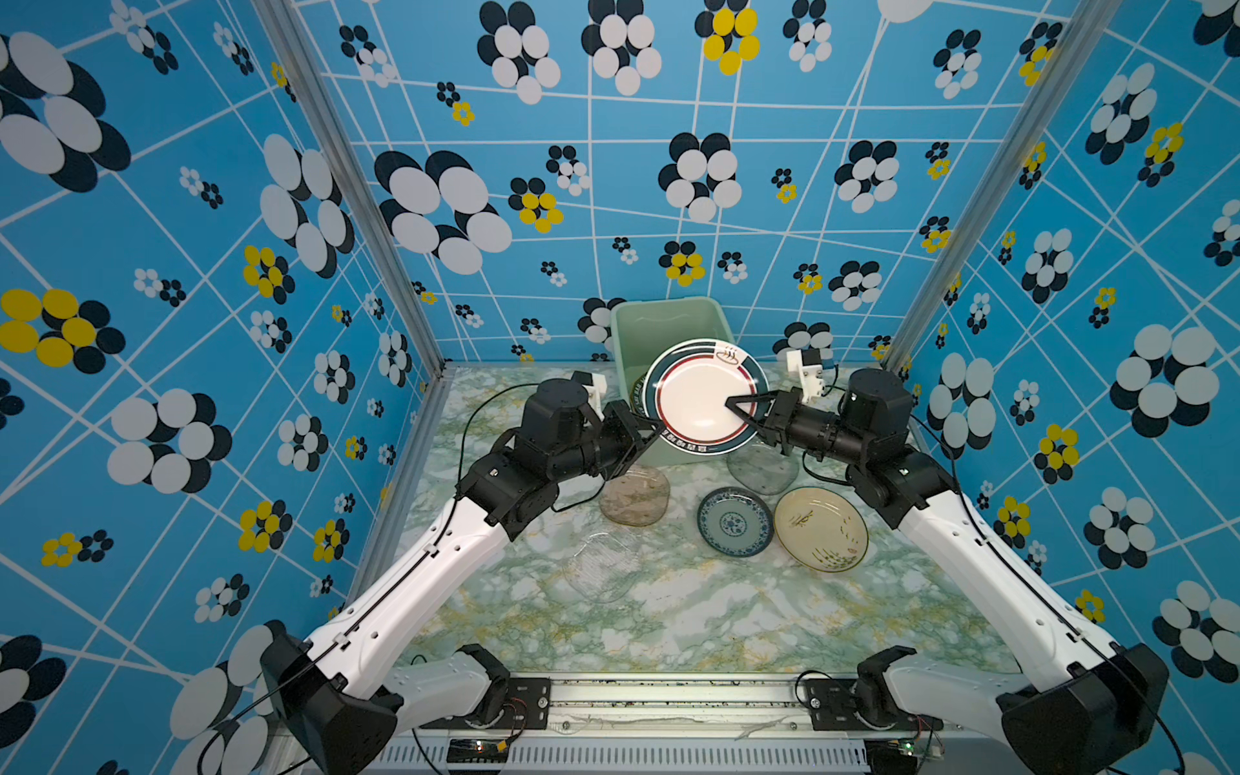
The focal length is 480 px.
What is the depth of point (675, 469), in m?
1.031
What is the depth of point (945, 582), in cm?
87.1
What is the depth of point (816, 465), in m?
1.038
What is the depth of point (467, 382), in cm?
120.0
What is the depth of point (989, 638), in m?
0.815
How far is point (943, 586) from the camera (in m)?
0.871
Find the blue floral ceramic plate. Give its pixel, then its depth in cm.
(735, 521), 95.3 cm
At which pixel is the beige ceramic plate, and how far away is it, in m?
(819, 527), 0.941 m
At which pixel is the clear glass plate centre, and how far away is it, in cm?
(604, 566), 90.0 cm
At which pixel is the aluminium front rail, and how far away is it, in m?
(733, 715), 0.750 m
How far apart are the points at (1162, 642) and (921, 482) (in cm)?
45.7
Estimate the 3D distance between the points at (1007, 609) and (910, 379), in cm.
88.6
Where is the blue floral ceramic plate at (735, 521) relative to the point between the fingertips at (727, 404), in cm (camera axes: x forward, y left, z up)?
25.9, -6.6, -23.3
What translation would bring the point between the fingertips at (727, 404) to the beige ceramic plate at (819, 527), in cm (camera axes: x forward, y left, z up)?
24.7, -23.0, -24.1
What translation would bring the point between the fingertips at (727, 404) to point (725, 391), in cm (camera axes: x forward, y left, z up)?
0.8, 0.1, 1.9
